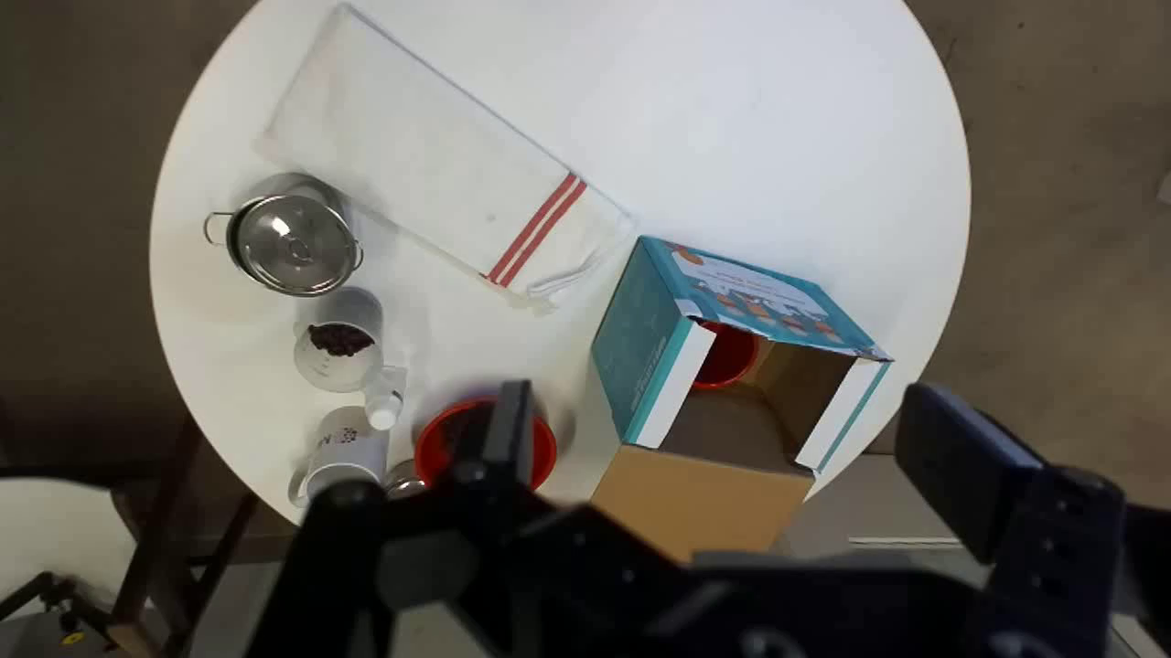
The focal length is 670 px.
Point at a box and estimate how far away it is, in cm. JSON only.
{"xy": [725, 451], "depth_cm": 71.8}
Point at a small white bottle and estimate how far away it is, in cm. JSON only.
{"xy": [384, 387], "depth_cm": 73.6}
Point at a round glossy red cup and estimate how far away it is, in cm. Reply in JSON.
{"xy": [433, 449], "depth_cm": 78.7}
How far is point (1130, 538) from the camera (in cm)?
11.2
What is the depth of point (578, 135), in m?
0.656
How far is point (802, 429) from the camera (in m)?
0.750
